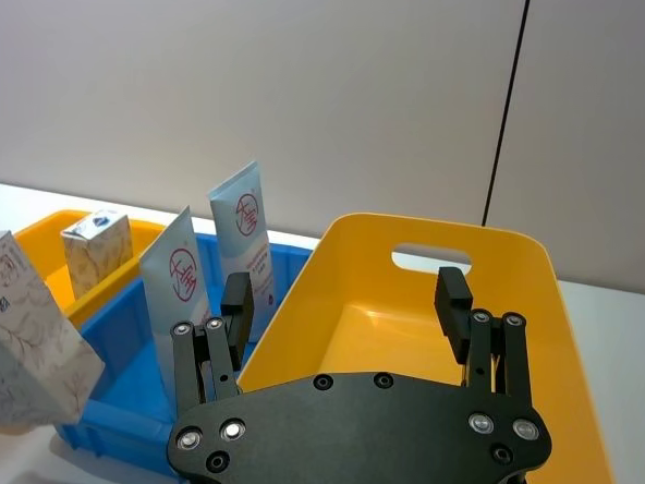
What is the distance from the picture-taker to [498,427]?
0.346 feet

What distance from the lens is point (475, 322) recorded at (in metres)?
0.154

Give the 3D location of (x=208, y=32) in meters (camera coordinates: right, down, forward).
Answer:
(-0.133, -0.244, 0.494)

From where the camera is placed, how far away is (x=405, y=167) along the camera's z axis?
495 millimetres

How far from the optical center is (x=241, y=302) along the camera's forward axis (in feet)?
0.553

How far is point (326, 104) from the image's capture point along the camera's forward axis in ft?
1.609

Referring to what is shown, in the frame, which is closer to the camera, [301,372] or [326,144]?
[301,372]

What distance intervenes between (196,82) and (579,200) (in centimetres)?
46.5

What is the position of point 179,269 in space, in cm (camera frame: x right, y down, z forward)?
(-9.8, 1.9, 29.3)

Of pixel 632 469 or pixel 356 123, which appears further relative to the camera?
pixel 356 123

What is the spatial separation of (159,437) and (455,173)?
38.2 centimetres

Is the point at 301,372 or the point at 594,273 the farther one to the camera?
the point at 594,273

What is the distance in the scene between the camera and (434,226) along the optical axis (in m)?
0.398

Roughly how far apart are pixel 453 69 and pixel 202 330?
0.378m

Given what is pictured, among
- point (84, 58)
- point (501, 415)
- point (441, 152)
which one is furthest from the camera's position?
point (84, 58)

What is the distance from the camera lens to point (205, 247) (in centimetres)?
47.4

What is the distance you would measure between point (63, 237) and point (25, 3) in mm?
370

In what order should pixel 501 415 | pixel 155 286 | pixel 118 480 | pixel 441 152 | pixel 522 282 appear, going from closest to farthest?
pixel 501 415 < pixel 155 286 < pixel 118 480 < pixel 522 282 < pixel 441 152

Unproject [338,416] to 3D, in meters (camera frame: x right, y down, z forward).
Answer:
(0.004, 0.045, 0.110)

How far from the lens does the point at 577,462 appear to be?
226 mm

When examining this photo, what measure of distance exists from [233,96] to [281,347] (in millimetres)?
350

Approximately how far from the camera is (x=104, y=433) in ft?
0.996

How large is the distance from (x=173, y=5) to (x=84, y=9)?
137mm
